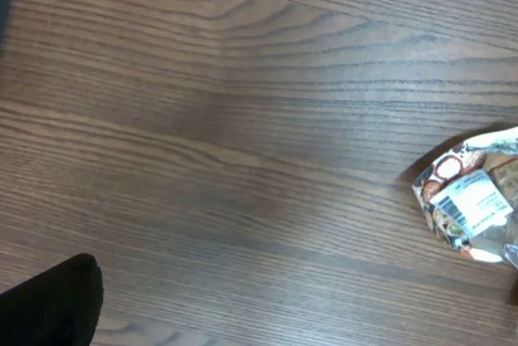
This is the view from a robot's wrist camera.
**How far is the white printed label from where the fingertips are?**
Approx. 249 millimetres

